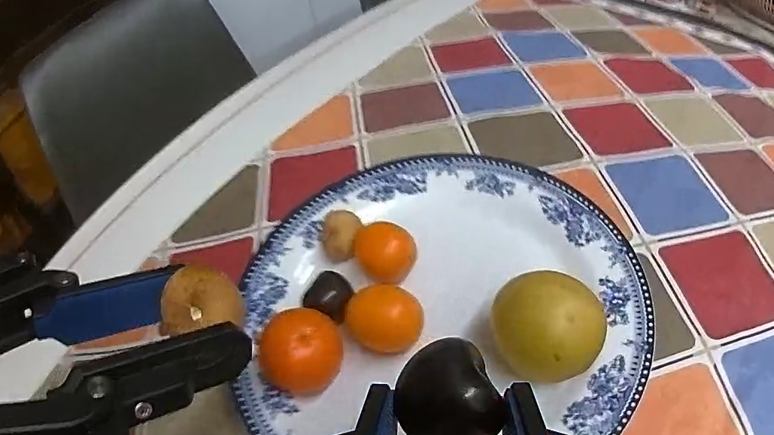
To fix the centring error on the large yellow-green fruit at column 548, row 324, should the camera be rotated right or left?
right
Which of the image's two halves, right or left, should you print if you want the large yellow-green fruit at column 548, row 324 in the print?
right
Switching sharp focus from the dark purple fruit at column 448, row 405 to the large yellow-green fruit at column 548, row 324, should the focus distance move nearer or farther?
farther
Would a camera move just long enough to touch the large yellow-green fruit at column 548, row 324 be too short to touch the dark purple fruit at column 448, row 405?
no
